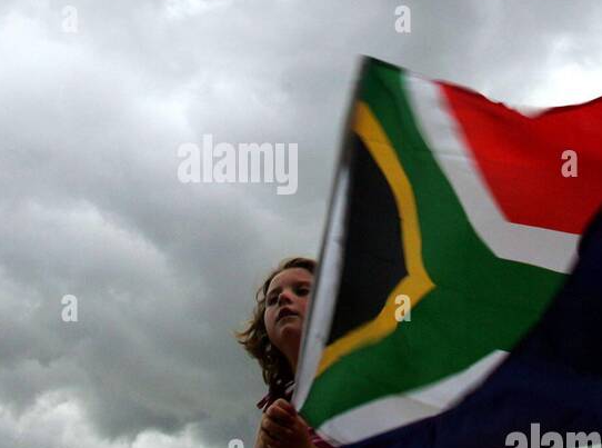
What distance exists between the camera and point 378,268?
4645mm

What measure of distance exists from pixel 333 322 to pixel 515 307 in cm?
98

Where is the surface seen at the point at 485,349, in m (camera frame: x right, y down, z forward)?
(0.83, 0.57, 4.71)

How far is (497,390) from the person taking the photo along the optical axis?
4.63m

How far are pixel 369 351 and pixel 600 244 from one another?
1.38 meters

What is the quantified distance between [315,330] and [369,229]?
0.65 m

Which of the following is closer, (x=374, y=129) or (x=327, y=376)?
(x=327, y=376)

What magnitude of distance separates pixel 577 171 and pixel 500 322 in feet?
3.09

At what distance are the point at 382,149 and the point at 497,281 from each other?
82cm

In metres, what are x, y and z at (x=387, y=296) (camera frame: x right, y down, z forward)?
(0.38, 0.32, 4.63)

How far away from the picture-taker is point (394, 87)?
201 inches

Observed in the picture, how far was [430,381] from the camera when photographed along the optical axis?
14.9ft

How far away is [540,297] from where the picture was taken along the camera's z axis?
4.90 m

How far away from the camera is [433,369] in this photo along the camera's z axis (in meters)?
4.58

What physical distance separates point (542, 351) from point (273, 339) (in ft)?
4.05

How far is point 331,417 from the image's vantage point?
4.18 meters

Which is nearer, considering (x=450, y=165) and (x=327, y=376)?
(x=327, y=376)

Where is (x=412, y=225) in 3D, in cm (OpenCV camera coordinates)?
(52, 1, 488)

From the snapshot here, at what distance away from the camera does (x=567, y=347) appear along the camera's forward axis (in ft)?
15.8

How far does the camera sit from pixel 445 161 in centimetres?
507

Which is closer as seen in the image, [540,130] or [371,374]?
[371,374]
